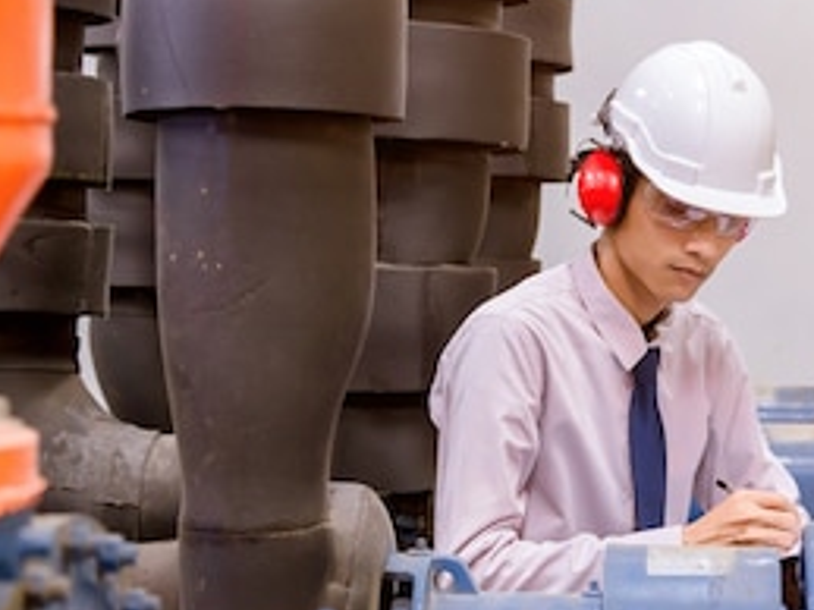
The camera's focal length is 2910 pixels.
Check whether the shirt sleeve near <498, 463> lies at a greater depth than pixel <705, 598>. -> Yes.
How far from the camera would you say the white hard hat near <699, 130> is? Give it in meters. Just the number. -> 4.08
How much more distant than pixel <262, 180> is pixel <683, 476>? Give it in meters. Just the number. -> 1.29
How far away does pixel <136, 334> sit from the point where this was shot? Give it in meters. Just the number. -> 4.34
dist the shirt sleeve near <498, 463> to the white hard hat near <699, 130>? Give it in meters. Just the number. -> 0.55
Using depth, how far is pixel <705, 598> from pixel <262, 180>? Give it in meters. Just the number. -> 0.63
